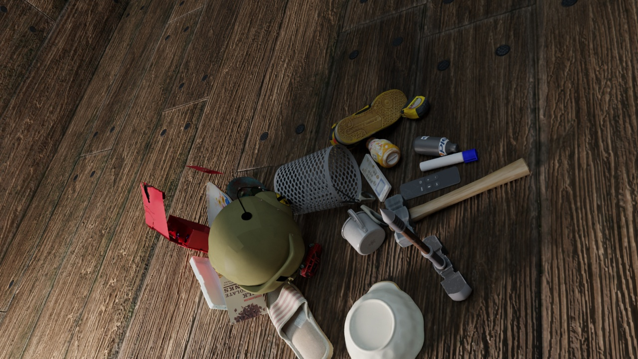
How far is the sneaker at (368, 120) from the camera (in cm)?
125.3
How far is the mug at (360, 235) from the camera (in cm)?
107.7
